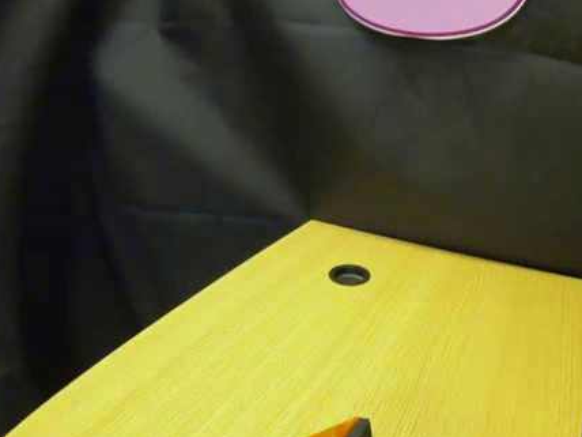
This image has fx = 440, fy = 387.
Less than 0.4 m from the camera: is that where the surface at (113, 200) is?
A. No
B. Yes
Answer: A
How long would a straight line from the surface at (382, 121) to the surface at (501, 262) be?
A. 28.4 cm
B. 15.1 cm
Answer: A
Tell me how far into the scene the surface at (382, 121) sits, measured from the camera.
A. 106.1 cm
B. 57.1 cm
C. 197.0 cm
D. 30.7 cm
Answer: B
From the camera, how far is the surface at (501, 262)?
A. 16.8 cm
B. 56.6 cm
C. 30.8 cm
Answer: B
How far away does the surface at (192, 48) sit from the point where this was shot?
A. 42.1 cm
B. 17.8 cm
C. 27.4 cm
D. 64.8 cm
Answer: D
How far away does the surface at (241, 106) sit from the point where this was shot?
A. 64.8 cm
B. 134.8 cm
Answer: A
